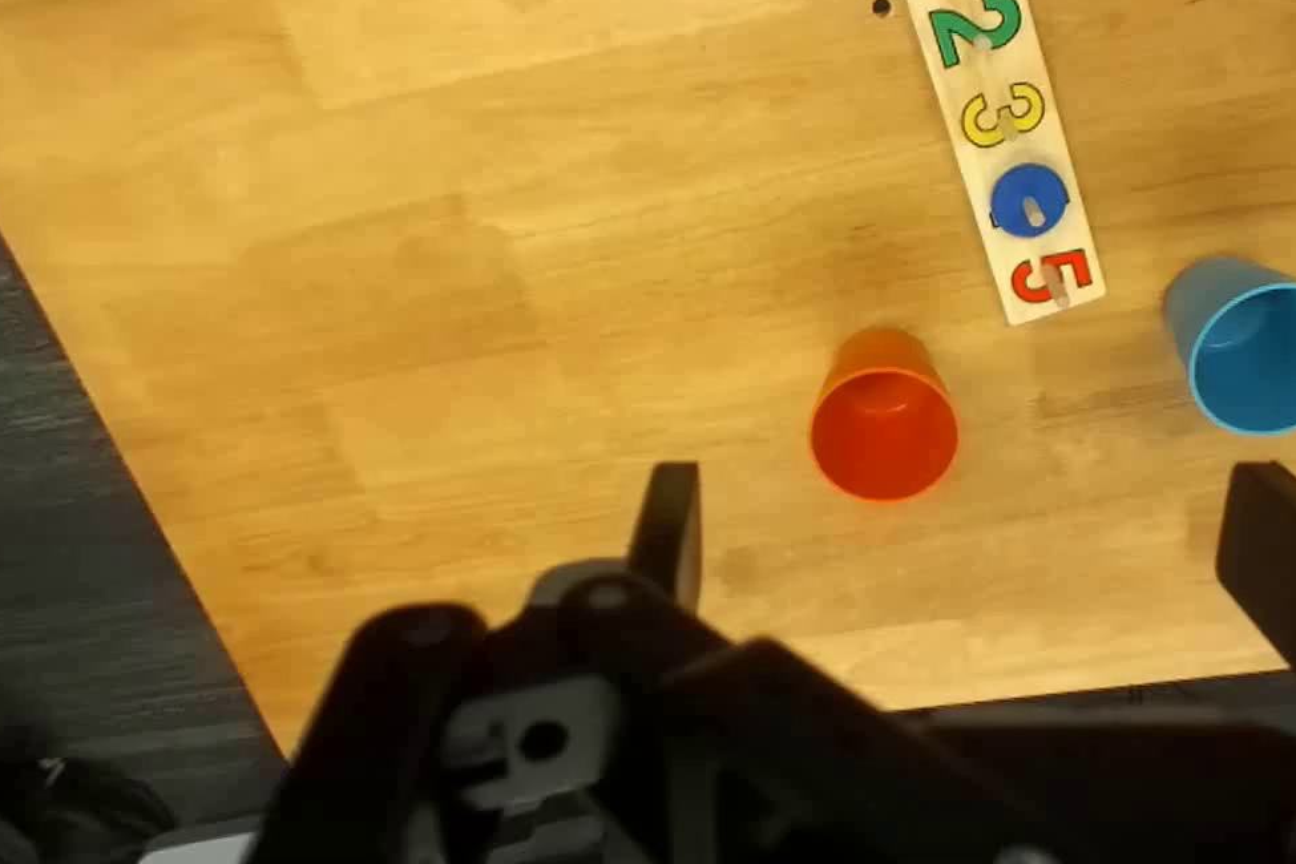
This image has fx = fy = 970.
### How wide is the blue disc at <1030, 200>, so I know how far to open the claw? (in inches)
1.6 in

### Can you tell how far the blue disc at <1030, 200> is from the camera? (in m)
0.509 m

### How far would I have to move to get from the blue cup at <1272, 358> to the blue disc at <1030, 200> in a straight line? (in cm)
15.1 cm

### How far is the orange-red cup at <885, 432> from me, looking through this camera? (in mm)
565 mm

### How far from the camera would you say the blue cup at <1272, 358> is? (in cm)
51.0 cm

